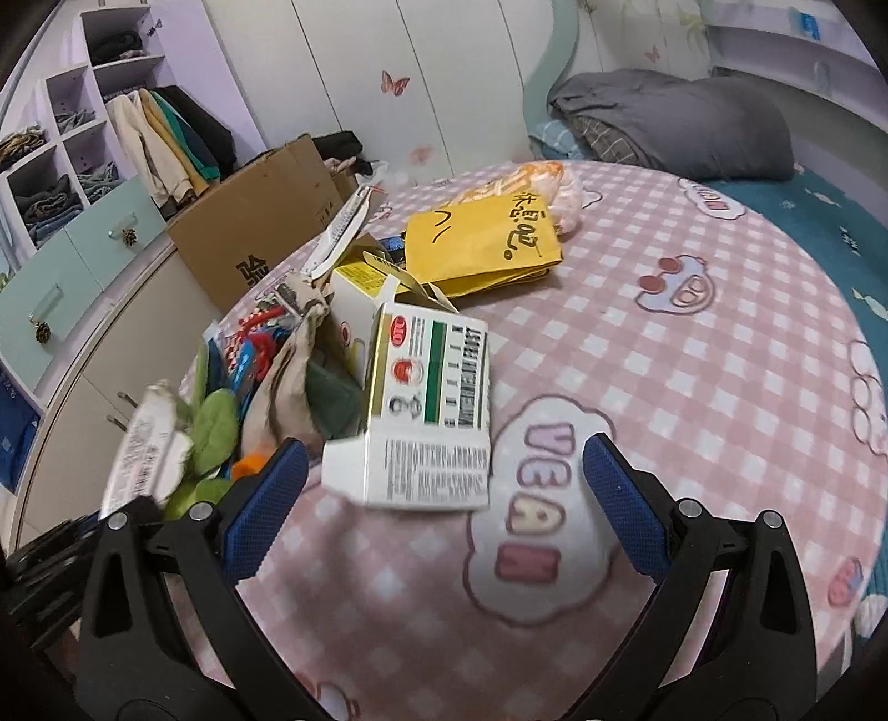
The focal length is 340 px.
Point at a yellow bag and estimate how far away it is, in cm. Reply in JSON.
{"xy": [483, 244], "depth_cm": 18.9}
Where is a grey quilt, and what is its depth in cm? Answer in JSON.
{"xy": [666, 122], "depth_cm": 66.9}
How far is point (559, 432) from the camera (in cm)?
13.4
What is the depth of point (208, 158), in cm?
84.1
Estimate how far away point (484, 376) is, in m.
0.14
